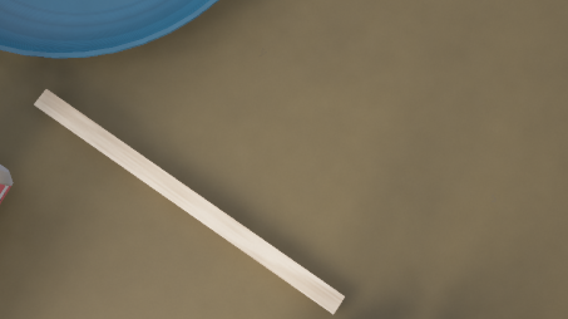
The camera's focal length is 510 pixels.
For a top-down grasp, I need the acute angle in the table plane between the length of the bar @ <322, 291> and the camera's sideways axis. About 34 deg
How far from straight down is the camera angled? About 12 deg
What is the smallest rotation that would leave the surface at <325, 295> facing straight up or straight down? About 0 deg
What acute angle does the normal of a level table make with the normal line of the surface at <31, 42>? About 34 deg
